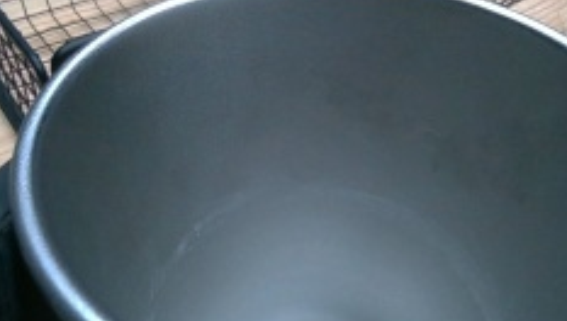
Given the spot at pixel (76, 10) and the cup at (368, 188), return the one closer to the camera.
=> cup at (368, 188)
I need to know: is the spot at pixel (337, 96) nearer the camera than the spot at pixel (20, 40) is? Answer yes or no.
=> Yes
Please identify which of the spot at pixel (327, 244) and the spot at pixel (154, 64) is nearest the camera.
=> spot at pixel (154, 64)
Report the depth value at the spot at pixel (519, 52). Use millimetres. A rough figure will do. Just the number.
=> 84
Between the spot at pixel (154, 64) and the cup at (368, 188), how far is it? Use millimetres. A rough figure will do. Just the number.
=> 51
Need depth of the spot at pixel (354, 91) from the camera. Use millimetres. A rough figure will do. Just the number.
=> 101
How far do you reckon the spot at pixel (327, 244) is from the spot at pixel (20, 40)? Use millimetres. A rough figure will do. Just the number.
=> 105
